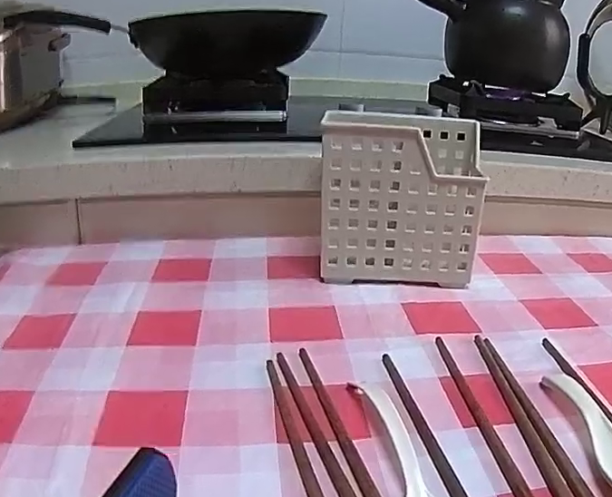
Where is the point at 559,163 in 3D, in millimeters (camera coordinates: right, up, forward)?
(306, 109, 632)

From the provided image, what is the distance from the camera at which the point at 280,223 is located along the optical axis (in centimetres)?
61.9

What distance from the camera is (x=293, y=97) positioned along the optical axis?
1.059 m

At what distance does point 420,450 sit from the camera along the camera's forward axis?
300 mm

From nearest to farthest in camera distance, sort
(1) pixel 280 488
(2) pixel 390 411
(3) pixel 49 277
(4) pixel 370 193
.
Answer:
(1) pixel 280 488, (2) pixel 390 411, (4) pixel 370 193, (3) pixel 49 277

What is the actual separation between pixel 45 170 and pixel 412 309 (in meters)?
0.415

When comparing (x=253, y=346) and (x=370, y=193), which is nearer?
(x=253, y=346)

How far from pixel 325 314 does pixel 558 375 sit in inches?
7.65

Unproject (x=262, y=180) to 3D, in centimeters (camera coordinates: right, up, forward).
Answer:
(-4.7, 7.1, 58.6)

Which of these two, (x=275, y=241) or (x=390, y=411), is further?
(x=275, y=241)

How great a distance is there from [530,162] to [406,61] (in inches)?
23.24

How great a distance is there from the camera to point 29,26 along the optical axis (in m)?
0.779

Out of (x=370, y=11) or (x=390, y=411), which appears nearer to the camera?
(x=390, y=411)

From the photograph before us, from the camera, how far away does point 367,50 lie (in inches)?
43.97

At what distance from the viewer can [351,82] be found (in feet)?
3.713

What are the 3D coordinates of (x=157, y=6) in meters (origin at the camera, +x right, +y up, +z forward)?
(-0.321, 0.495, 1.055)

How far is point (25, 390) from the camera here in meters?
0.352

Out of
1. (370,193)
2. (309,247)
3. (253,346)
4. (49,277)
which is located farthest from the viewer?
(309,247)

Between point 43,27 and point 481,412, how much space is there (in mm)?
897

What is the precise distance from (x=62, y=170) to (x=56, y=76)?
47.2 centimetres

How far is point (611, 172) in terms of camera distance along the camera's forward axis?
0.609m

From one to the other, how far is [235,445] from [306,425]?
0.045 m

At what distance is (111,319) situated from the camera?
449mm
